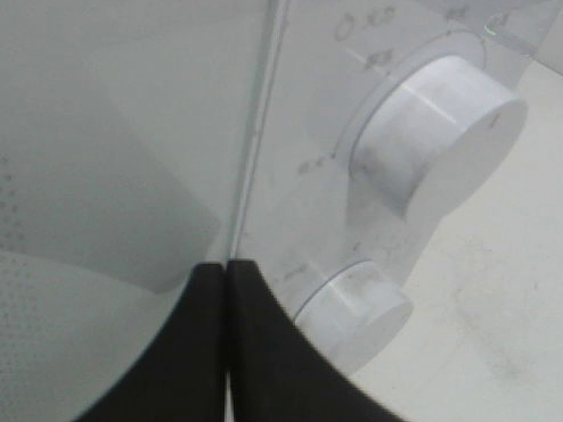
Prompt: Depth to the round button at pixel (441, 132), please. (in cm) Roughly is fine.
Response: approx. 12 centimeters

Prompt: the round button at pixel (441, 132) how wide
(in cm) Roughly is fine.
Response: approx. 3 centimeters

